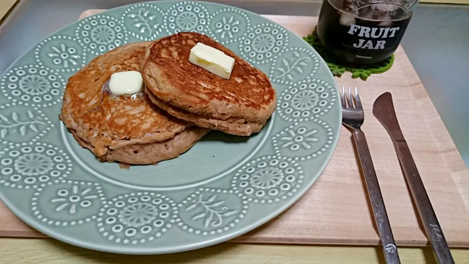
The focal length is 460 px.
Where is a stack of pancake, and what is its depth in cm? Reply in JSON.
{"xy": [162, 101], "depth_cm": 33.5}
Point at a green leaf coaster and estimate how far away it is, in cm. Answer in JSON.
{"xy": [343, 69], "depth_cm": 45.3}
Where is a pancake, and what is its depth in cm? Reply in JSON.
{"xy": [121, 114], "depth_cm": 34.3}
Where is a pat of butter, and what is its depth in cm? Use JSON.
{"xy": [212, 60], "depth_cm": 34.8}
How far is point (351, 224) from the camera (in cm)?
32.5
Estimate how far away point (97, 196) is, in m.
0.306
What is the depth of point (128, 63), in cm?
37.5
